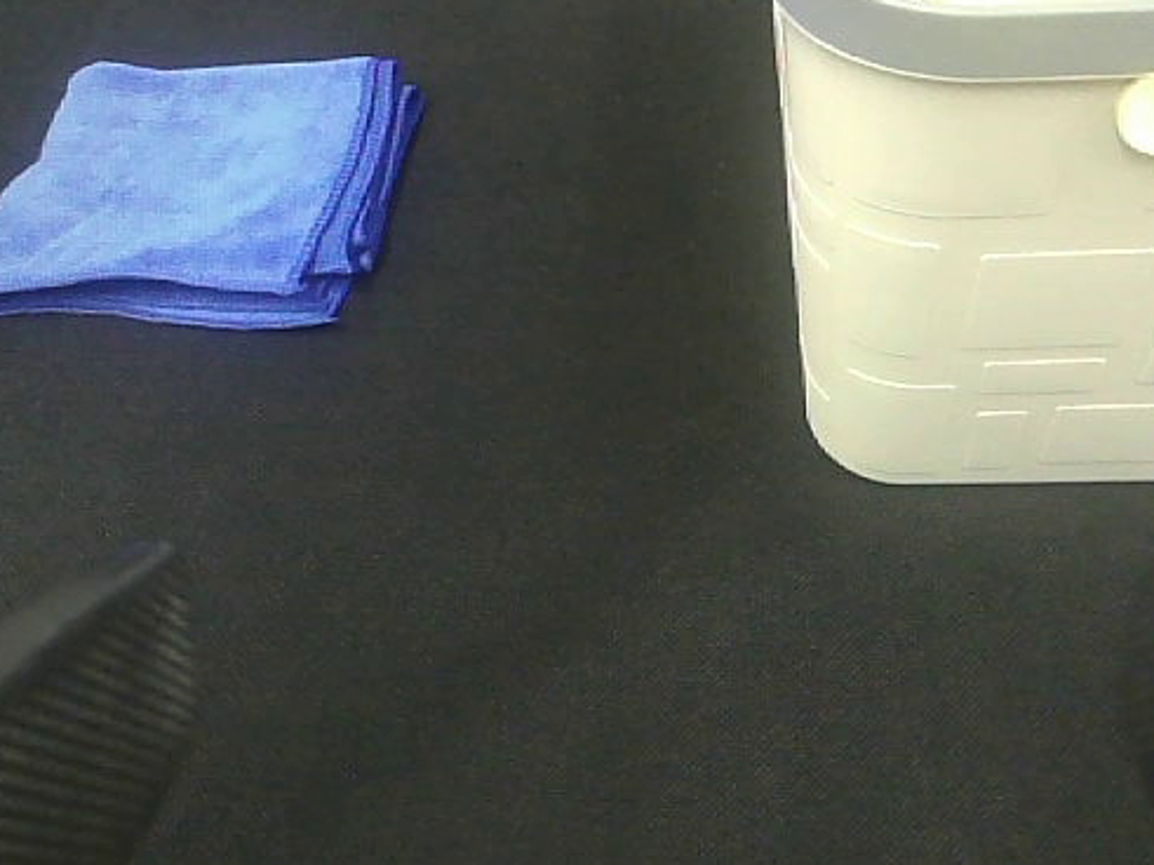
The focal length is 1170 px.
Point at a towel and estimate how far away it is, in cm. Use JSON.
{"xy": [193, 196], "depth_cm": 53.6}
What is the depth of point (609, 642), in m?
0.400
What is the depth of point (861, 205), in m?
0.324
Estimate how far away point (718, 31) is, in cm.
63.2
